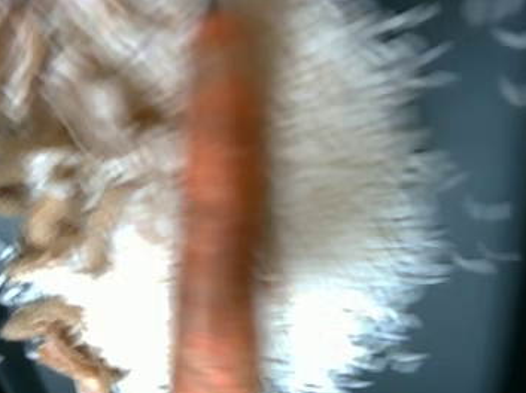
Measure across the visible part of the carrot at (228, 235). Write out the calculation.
Physical size: about 1.7 cm
Endpoints: (183, 234), (259, 236)
Apparent size = sqrt((259 - 183)^2 + (236 - 234)^2) = 76 px
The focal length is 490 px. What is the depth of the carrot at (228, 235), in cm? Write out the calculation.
Depth = focal length * physical size / apparent size = 490 * 1.7 / 76 = 11.0 cm
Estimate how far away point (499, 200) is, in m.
0.116
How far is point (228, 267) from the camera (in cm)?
10.9
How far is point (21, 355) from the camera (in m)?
0.165
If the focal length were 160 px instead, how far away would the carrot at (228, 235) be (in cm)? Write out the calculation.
Depth = focal length * physical size / apparent size = 160 * 1.7 / 76 = 3.6 cm
